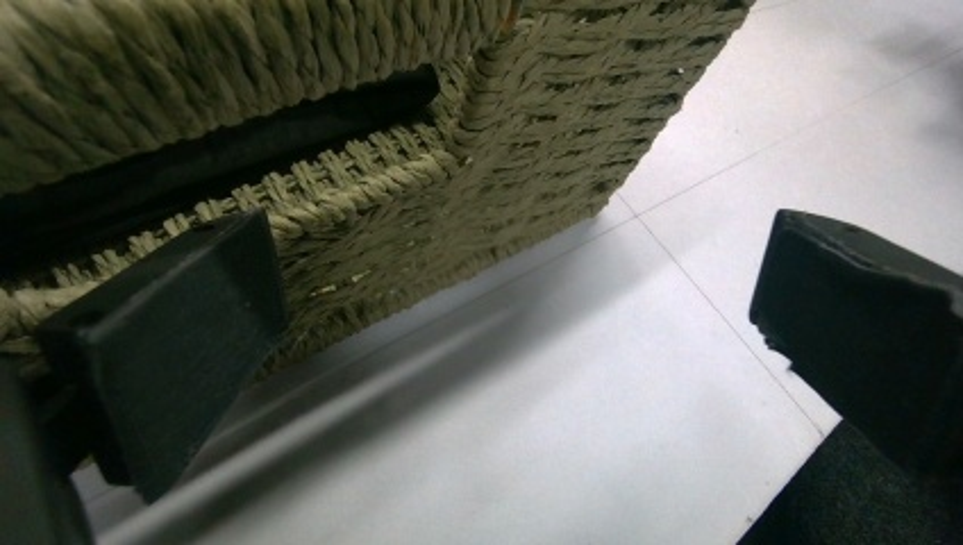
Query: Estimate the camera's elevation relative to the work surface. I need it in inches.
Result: 6
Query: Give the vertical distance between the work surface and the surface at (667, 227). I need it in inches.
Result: 0
